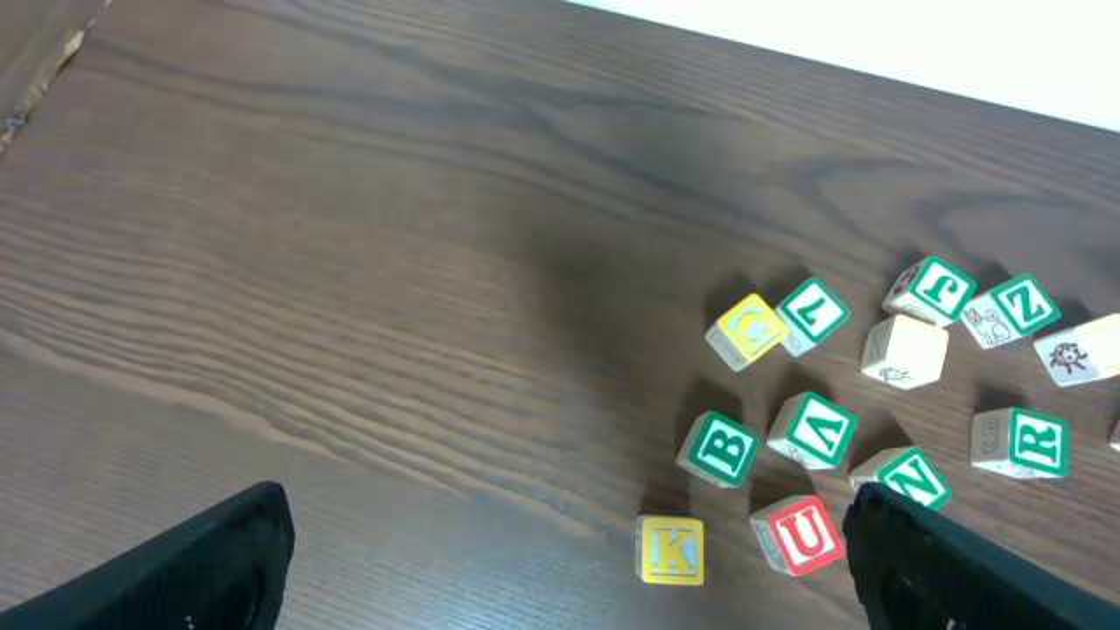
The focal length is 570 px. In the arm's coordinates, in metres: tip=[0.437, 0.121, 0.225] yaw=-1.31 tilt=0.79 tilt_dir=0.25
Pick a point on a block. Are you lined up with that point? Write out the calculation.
Block: pixel (814, 426)
Spot straight below the gripper: (556, 513)
Gap right in the picture: about 0.133 m
Gap up in the picture: about 0.043 m
Picture right, in the arm's axes = (cos(yaw), sin(yaw)) = (cos(-1.31), sin(-1.31)) = (0.258, -0.966)
Picture up, in the arm's axes = (-sin(yaw), cos(yaw)) = (0.966, 0.258)
Move = gap right * picture right + gap up * picture up = 0.133 * (0.258, -0.966) + 0.043 * (0.966, 0.258) = (0.076, -0.117) m
New position = tip + move = (0.437, 0.121) + (0.076, -0.117) = (0.513, 0.004) m
Distance to move = sqrt(0.076^2 + (-0.117)^2) = 0.140 m
Lined up (within 0.02 m)? 0.140 >= 0.02, so no
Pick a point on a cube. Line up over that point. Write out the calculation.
Cube: pixel (795, 531)
Spot straight below the gripper: (556, 513)
Gap right in the picture: about 0.118 m
Gap up in the picture: about -0.008 m
Picture right, in the arm's axes = (cos(yaw), sin(yaw)) = (cos(-1.31), sin(-1.31)) = (0.258, -0.966)
Picture up, in the arm's axes = (-sin(yaw), cos(yaw)) = (0.966, 0.258)
Move = gap right * picture right + gap up * picture up = 0.118 * (0.258, -0.966) + (-0.008) * (0.966, 0.258) = (0.023, -0.116) m
New position = tip + move = (0.437, 0.121) + (0.023, -0.116) = (0.460, 0.005) m
Distance to move = sqrt(0.023^2 + (-0.116)^2) = 0.118 m
Lined up already (within 0.02 m)? 0.118 >= 0.02, so no
